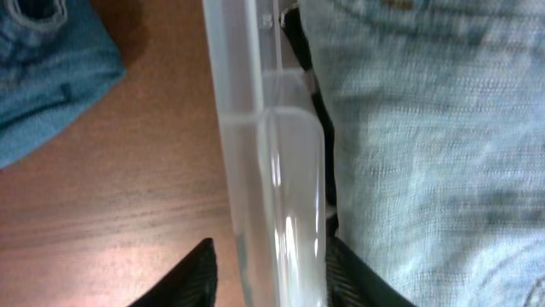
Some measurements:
Which way is the dark blue garment seen at column 61, row 66 from the fingertips, left or right, and how far in metres? Just the number. Positive means right.
-0.112
Would the dark blue garment seen at column 61, row 66 remain out ahead of the end effector after it moves 0.033 metres forward?
Yes.
